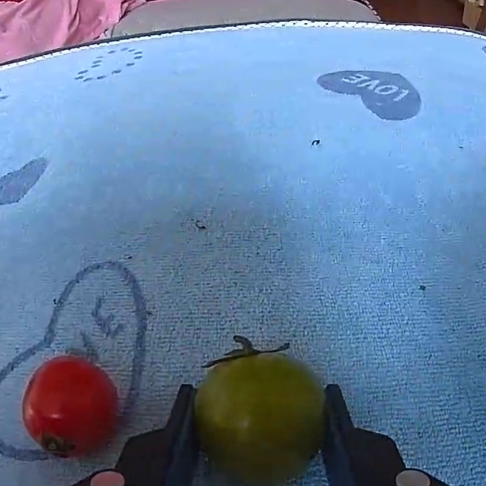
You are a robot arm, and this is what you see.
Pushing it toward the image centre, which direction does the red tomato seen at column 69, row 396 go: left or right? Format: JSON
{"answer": "right"}
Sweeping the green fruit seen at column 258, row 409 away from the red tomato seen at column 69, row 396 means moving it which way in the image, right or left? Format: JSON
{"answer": "right"}
